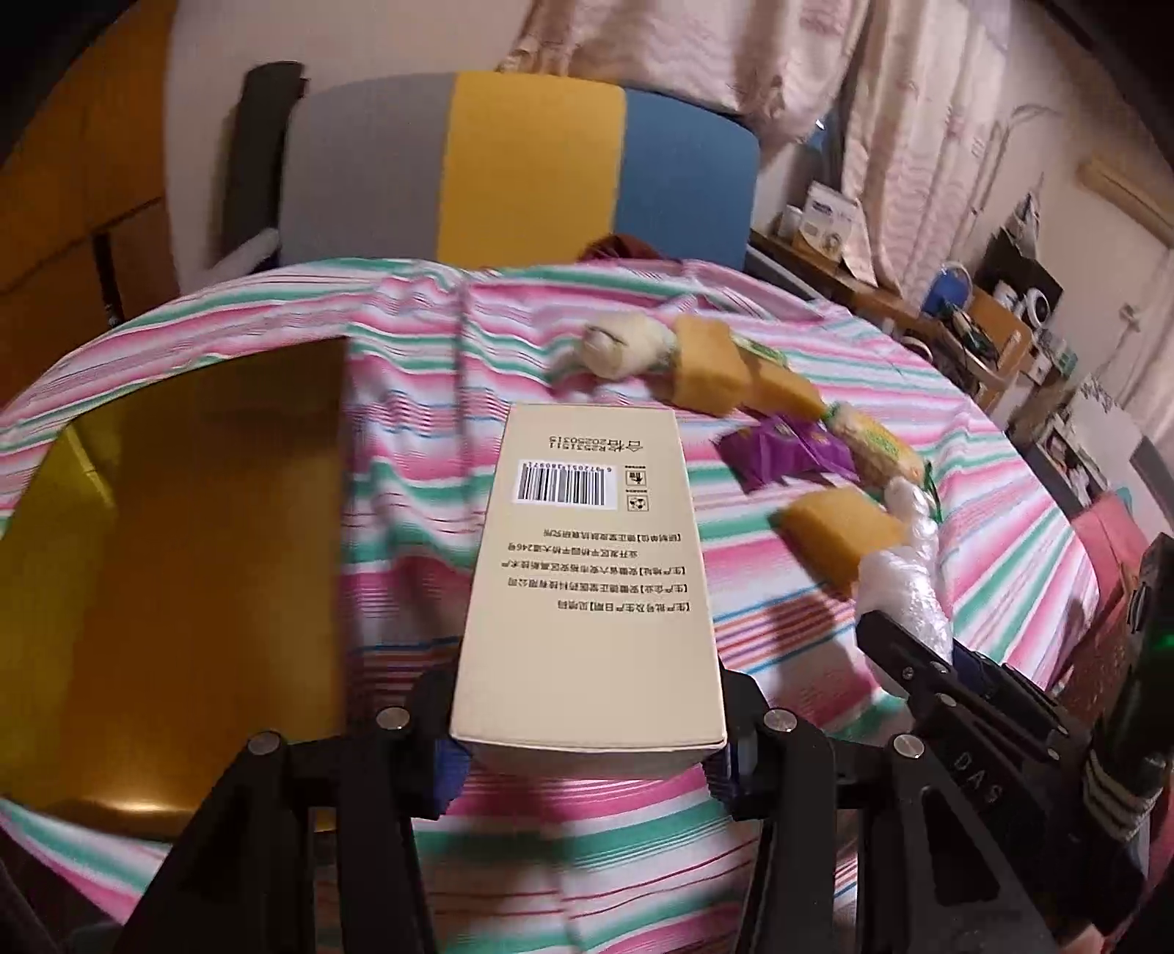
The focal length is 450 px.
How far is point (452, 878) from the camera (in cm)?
11.6
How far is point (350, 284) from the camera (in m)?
0.40
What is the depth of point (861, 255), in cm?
104.5
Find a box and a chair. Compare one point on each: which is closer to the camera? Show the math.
Box: pixel (588, 573), depth ≈ 9.5 cm
Chair: pixel (529, 155), depth ≈ 72.5 cm
Depths: 9.5 < 72.5
Answer: box
